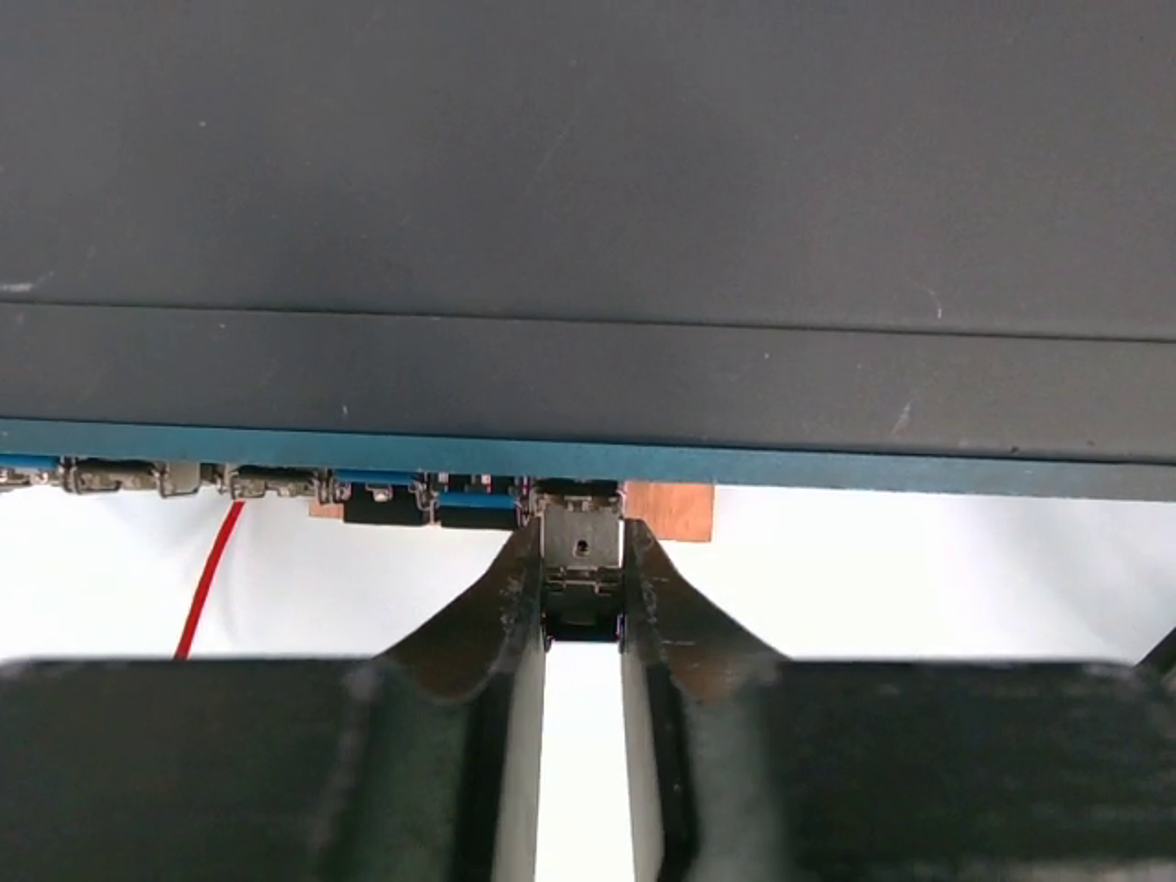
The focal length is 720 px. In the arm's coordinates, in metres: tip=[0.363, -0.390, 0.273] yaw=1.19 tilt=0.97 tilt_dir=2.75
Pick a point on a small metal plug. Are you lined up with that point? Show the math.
Small metal plug: at (583, 550)
Spot straight below the gripper: (585, 531)
Error right in the image ≈ -0.001 m
Error up in the image ≈ -0.003 m
Image right, in the arm's axes = (cos(yaw), sin(yaw)) = (cos(1.19), sin(1.19)) = (0.372, 0.928)
Image up, in the arm's axes = (-sin(yaw), cos(yaw)) = (-0.928, 0.372)
Move = error right × image right + error up × image up = -0.001 × (0.372, 0.928) + (-0.003) × (-0.928, 0.372) = (0.002, -0.002) m
Goal = tip + move = (0.363, -0.390) + (0.002, -0.002) = (0.365, -0.392) m
Length of the move = √(0.002² + (-0.002)²) = 0.003 m
Lined up (within 0.02 m)? 0.003 < 0.02, so yes
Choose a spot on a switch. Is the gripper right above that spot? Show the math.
Switch: at (588, 186)
Spot straight below the gripper: (585, 531)
Error right in the image ≈ 0.000 m
Error up in the image ≈ 0.046 m
Image right, in the arm's axes = (cos(yaw), sin(yaw)) = (cos(1.19), sin(1.19)) = (0.372, 0.928)
Image up, in the arm's axes = (-sin(yaw), cos(yaw)) = (-0.928, 0.372)
Move = error right × image right + error up × image up = 0.000 × (0.372, 0.928) + 0.046 × (-0.928, 0.372) = (-0.043, 0.017) m
Goal = tip + move = (0.363, -0.390) + (-0.043, 0.017) = (0.320, -0.373) m
Length of the move = √((-0.043)² + 0.017²) = 0.046 m
Lined up (within 0.02 m)? 0.046 ≥ 0.02, so no
